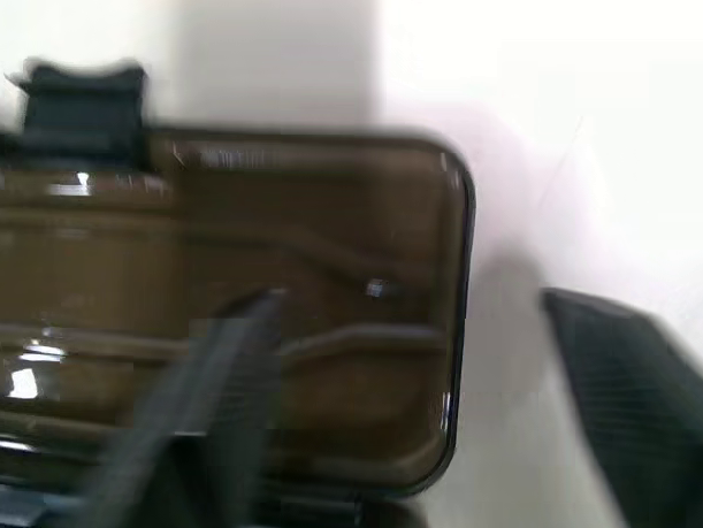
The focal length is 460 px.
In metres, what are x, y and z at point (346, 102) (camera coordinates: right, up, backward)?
(-0.001, 0.042, -0.119)

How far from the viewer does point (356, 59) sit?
0.119 m

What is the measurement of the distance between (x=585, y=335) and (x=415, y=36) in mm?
84

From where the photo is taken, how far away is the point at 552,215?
0.112 metres

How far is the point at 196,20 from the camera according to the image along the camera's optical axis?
0.403 ft

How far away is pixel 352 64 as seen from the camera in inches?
4.70

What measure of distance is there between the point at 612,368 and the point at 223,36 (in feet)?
0.397

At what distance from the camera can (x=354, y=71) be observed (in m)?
0.119

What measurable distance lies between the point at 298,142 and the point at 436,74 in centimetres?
4.0

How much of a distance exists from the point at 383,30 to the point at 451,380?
0.091 meters

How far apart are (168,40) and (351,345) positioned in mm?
96

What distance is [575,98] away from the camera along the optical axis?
0.371 ft

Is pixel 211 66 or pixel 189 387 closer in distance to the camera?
pixel 189 387

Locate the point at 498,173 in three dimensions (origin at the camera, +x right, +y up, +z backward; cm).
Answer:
(3.7, 2.3, -11.4)

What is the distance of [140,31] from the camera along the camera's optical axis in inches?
4.85

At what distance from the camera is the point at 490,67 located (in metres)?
0.115

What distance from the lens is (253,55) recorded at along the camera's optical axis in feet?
0.399

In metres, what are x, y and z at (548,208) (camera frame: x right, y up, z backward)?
(0.049, 0.014, -0.112)

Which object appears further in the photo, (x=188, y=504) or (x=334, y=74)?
(x=334, y=74)

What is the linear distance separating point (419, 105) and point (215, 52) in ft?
0.187
